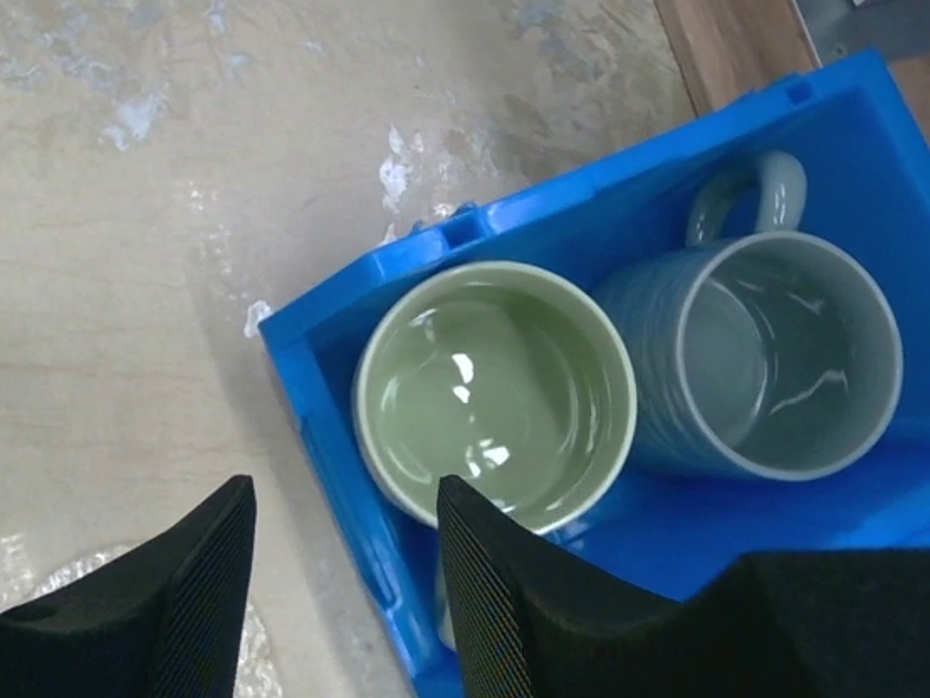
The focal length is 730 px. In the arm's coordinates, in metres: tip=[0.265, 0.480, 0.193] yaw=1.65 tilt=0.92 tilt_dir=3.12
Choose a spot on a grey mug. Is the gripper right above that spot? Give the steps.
Grey mug: pixel (756, 354)
Where the gripper would land: (294, 460)
Error right in the image ~ 0.190 m
Error up in the image ~ 0.042 m
Image right, in the arm's axes = (cos(yaw), sin(yaw)) = (cos(1.65), sin(1.65)) = (-0.079, 0.997)
Image up, in the arm's axes = (-sin(yaw), cos(yaw)) = (-0.997, -0.079)
Move = error right * image right + error up * image up = 0.190 * (-0.079, 0.997) + 0.042 * (-0.997, -0.079) = (-0.057, 0.186) m
Target = tip + move = (0.265, 0.480) + (-0.057, 0.186) = (0.208, 0.666) m
Length of the move = sqrt((-0.057)**2 + 0.186**2) = 0.195 m
Lined up (within 0.02 m)? 0.195 >= 0.02, so no
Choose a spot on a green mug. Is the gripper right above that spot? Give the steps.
Green mug: pixel (496, 391)
Where the gripper would land: (294, 460)
Error right in the image ~ 0.081 m
Error up in the image ~ 0.028 m
Image right, in the arm's axes = (cos(yaw), sin(yaw)) = (cos(1.65), sin(1.65)) = (-0.079, 0.997)
Image up, in the arm's axes = (-sin(yaw), cos(yaw)) = (-0.997, -0.079)
Move = error right * image right + error up * image up = 0.081 * (-0.079, 0.997) + 0.028 * (-0.997, -0.079) = (-0.034, 0.079) m
Target = tip + move = (0.265, 0.480) + (-0.034, 0.079) = (0.231, 0.559) m
Length of the move = sqrt((-0.034)**2 + 0.079**2) = 0.086 m
Lined up (within 0.02 m)? 0.086 >= 0.02, so no
